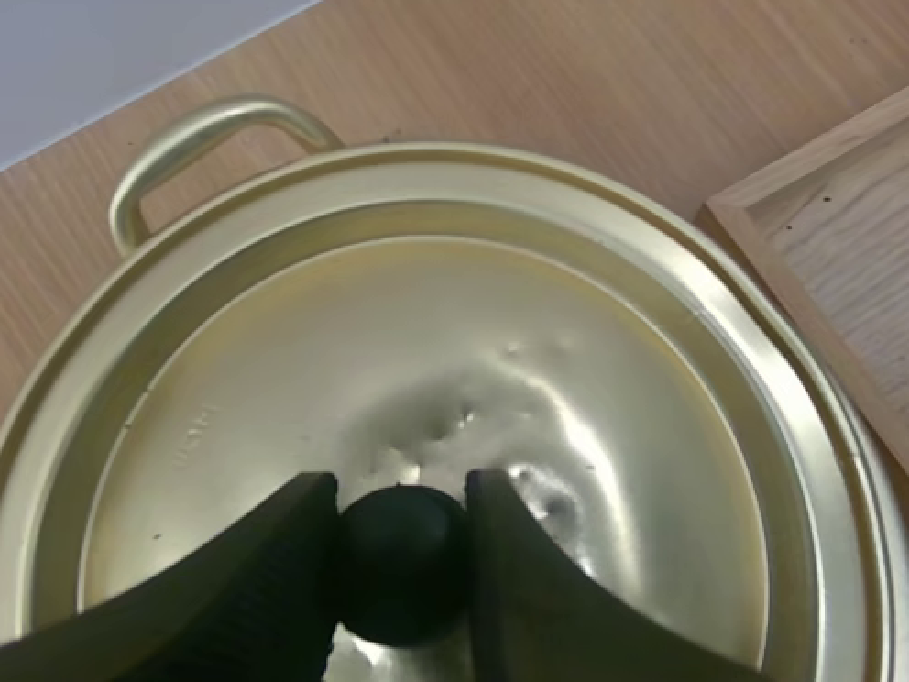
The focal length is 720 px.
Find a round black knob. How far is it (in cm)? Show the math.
Location: (405, 567)
Endpoints: (403, 484), (403, 648)
Span in the image = 648 - 484 = 164 px
Actual span ≈ 2.6 cm
Distance = focal length * actual span / span in the image = 720 * 2.6 / 164 = 11.4 cm
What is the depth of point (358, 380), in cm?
14.4
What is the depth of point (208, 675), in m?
0.074
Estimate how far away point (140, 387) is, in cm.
14.9
